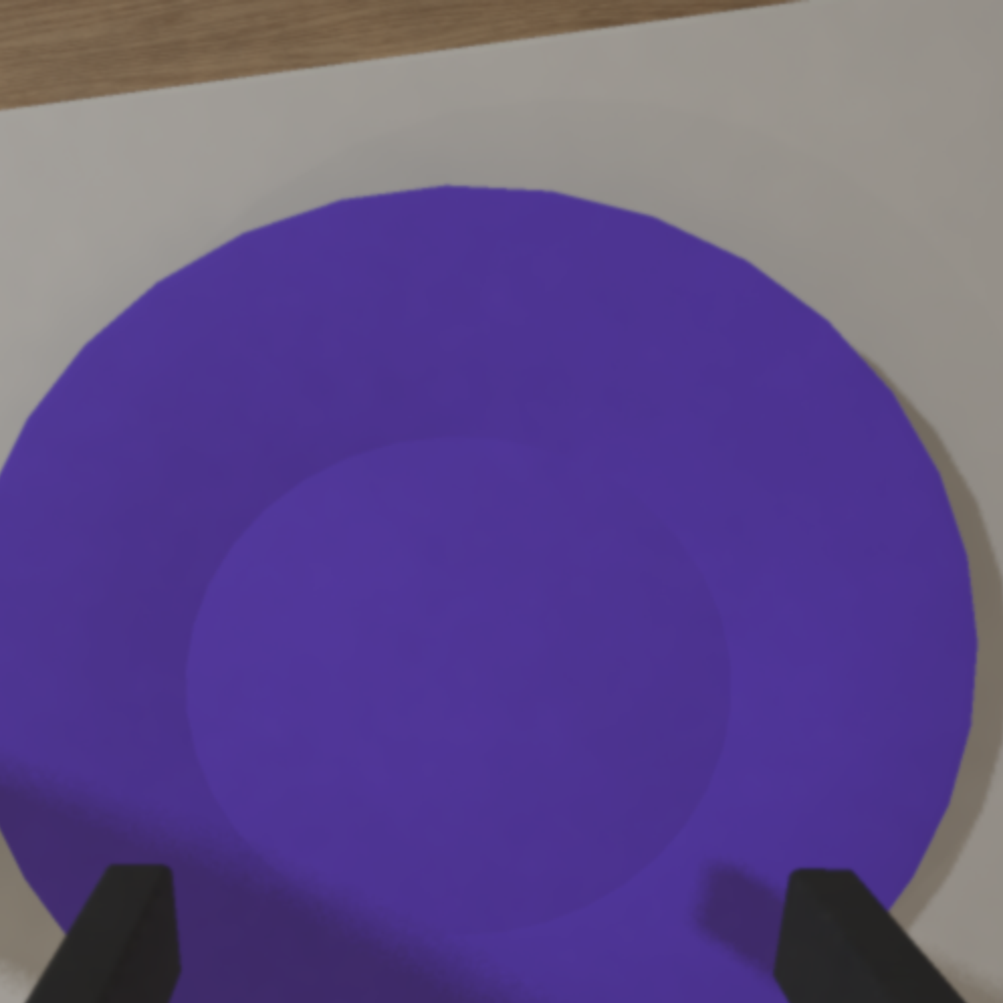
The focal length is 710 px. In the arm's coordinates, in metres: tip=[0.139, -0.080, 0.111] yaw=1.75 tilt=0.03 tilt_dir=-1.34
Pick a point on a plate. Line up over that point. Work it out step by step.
Plate: pixel (469, 638)
Going straight down, the gripper lands at: (460, 653)
Error right in the picture ~ 0.003 m
Error up in the picture ~ 0.005 m
Picture right, in the arm's axes = (cos(yaw), sin(yaw)) = (cos(1.75), sin(1.75)) = (-0.178, 0.984)
Picture up, in the arm's axes = (-sin(yaw), cos(yaw)) = (-0.984, -0.178)
Move = error right * picture right + error up * picture up = 0.003 * (-0.178, 0.984) + 0.005 * (-0.984, -0.178) = (-0.005, 0.002) m
Target = tip + move = (0.139, -0.080) + (-0.005, 0.002) = (0.134, -0.078) m
Distance to move = sqrt((-0.005)**2 + 0.002**2) = 0.005 m
Already lined up (within 0.02 m)? 0.005 < 0.02, so yes
